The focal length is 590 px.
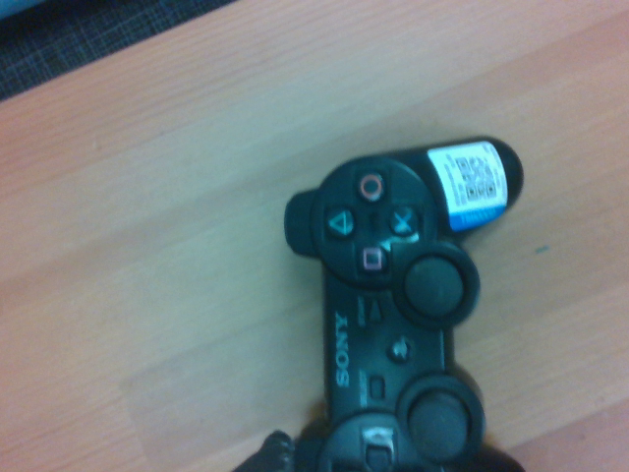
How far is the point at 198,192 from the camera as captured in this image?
239 millimetres

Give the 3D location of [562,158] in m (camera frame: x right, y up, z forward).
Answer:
(0.096, 0.028, 0.233)

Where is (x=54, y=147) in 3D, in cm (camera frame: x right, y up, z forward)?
(-10.5, 3.3, 24.1)

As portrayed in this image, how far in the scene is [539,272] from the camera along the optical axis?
231 millimetres

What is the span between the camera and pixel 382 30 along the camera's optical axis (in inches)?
9.36

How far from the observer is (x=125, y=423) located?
23.7 centimetres

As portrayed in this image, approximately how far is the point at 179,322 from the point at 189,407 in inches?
1.32

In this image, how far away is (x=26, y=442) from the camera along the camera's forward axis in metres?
0.238

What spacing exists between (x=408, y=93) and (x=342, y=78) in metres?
0.027

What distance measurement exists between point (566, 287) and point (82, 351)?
0.627 ft

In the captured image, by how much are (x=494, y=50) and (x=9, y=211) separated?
0.203m

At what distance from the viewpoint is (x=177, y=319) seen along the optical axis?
9.36 inches

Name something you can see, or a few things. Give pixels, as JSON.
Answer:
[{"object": "QR sticker", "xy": [475, 183]}]

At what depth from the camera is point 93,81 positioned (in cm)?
24.1

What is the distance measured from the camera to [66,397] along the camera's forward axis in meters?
0.238
